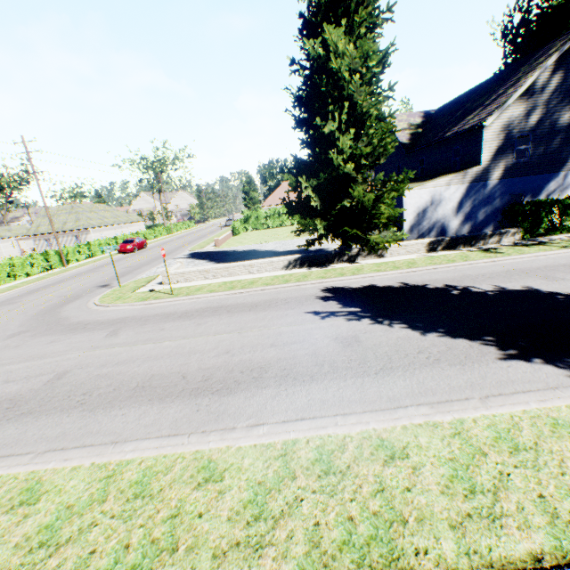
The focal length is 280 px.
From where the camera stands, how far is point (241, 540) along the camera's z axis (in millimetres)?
3305

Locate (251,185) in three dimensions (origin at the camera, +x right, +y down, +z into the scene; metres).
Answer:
(-6.75, -20.06, 57.56)

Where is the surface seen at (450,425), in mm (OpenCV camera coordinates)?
(2615, 2221, 4512)

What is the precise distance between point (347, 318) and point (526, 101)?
19.4m

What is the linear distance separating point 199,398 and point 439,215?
62.7ft

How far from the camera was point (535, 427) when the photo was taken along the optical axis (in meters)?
4.28

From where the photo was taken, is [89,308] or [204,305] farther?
[89,308]

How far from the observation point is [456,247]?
1605 cm

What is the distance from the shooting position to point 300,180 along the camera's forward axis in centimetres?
1358

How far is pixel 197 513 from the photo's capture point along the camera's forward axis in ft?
12.0

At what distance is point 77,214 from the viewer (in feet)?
165

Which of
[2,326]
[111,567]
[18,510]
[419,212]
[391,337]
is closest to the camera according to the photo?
[111,567]

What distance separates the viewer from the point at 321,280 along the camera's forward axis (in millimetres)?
13258

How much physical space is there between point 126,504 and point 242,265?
12.7 metres

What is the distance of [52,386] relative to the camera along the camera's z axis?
7262 millimetres

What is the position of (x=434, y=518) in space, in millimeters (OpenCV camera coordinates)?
(1718, 2692, 3281)

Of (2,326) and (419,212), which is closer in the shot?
(2,326)

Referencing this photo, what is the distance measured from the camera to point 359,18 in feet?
39.9

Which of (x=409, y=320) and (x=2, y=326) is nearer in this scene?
(x=409, y=320)

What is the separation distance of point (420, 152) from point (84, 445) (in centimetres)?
2936

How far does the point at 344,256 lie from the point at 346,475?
1295 centimetres

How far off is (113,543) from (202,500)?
106cm

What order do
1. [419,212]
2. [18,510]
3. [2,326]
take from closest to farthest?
[18,510], [2,326], [419,212]
